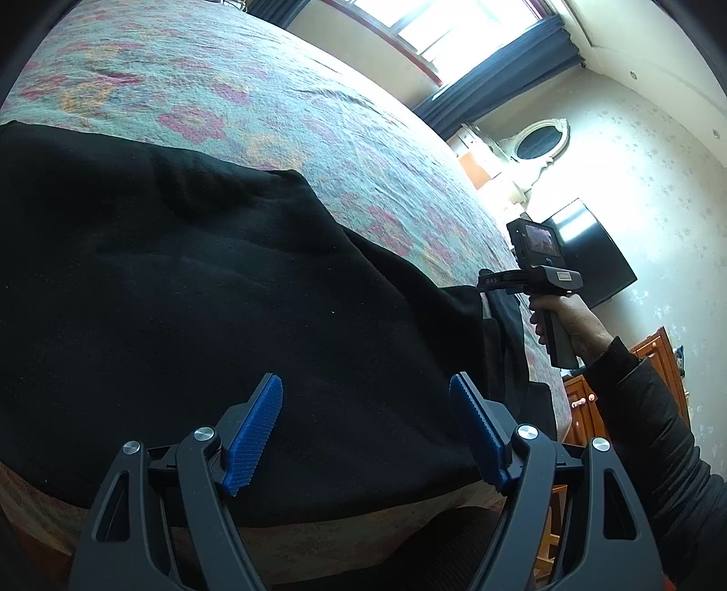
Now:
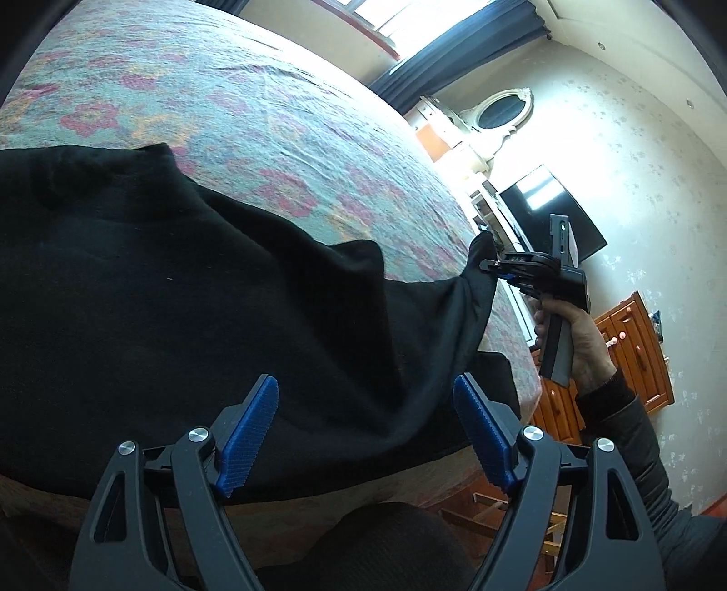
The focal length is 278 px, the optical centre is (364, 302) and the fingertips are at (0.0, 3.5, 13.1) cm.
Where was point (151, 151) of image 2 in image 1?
[285, 178]
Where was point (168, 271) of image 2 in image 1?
[331, 305]
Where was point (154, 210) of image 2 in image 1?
[305, 242]
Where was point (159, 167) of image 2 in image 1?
[300, 197]
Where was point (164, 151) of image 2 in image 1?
[300, 181]
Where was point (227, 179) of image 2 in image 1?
[344, 214]
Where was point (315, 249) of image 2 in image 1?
[436, 292]
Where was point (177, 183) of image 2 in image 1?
[323, 218]
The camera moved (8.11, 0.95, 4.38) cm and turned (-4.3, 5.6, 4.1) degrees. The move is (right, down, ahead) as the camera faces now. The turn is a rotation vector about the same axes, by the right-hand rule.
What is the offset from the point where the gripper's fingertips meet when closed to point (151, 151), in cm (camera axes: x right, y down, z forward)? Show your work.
In image 1: (285, 178)
Lens distortion: too large to triangulate
Estimated depth ~ 15.1 cm
Right of the camera ~ -17.5 cm
Down from the camera ~ -12.3 cm
From the fingertips = (right, down, depth) - fingertips = (-17.5, -12.3, 15.1) - (0.0, 3.5, 13.1) = (-17.5, -15.8, 2.0) cm
Between the fingers? no
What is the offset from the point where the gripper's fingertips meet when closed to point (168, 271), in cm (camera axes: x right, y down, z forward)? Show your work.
In image 1: (331, 305)
Lens distortion: too large to triangulate
Estimated depth ~ 14.4 cm
Right of the camera ~ -12.5 cm
Down from the camera ~ -1.9 cm
From the fingertips = (right, down, depth) - fingertips = (-12.5, -1.9, 14.4) - (0.0, 3.5, 13.1) = (-12.5, -5.4, 1.3) cm
Between the fingers? no
